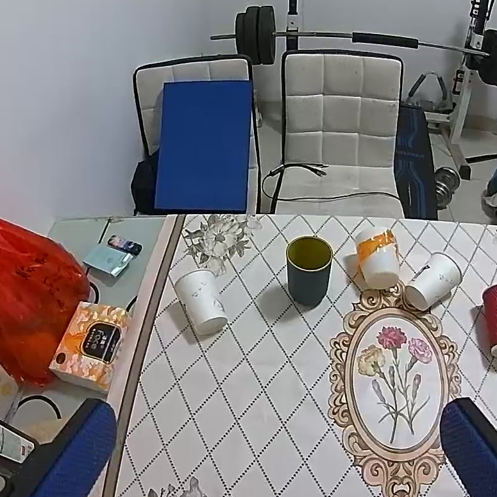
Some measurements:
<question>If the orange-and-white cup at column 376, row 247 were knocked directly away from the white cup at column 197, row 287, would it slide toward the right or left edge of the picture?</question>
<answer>Right.</answer>
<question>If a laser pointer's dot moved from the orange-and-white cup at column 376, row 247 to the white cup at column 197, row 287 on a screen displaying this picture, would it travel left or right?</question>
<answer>Left.</answer>
